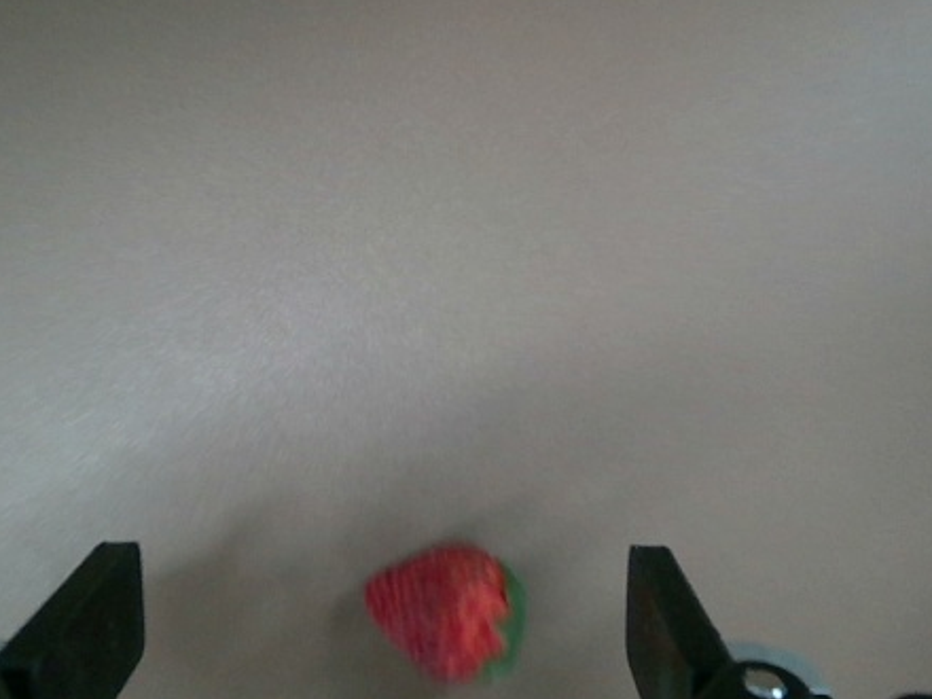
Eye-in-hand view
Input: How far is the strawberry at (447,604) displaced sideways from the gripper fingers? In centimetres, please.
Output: 1.3 cm right
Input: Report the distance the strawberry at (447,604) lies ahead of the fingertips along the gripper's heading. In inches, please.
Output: 1.4 in
